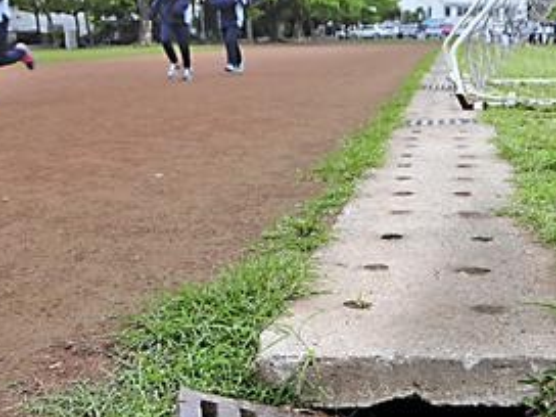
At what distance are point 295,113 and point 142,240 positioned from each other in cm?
506

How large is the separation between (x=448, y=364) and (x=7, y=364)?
103 cm

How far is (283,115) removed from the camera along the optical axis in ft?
26.1

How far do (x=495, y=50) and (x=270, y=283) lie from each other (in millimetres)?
7130

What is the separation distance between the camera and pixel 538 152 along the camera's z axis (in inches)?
179

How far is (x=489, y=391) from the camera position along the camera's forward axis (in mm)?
1852

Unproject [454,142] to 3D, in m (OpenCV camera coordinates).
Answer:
(1.11, -0.42, 5.41)

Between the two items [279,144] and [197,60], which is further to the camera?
[197,60]

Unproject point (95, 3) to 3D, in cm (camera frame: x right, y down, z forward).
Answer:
(-814, -915, 3842)

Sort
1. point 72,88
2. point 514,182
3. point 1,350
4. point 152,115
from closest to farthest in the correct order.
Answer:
point 1,350
point 514,182
point 152,115
point 72,88

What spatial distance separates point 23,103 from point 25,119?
1923mm

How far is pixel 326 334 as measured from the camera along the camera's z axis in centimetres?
205

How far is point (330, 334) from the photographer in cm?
205

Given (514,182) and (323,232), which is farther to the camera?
(514,182)

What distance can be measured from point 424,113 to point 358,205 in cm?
397

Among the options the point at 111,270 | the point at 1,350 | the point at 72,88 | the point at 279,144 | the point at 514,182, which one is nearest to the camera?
the point at 1,350

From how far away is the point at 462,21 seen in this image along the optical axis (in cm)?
899

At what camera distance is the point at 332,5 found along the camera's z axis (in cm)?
5100

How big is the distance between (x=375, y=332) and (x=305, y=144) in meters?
4.05

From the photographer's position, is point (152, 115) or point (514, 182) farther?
point (152, 115)

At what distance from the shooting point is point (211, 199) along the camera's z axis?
405 cm

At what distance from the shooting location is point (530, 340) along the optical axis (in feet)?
6.40

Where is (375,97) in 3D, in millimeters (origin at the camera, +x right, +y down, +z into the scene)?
(1150, -1320, 10202)
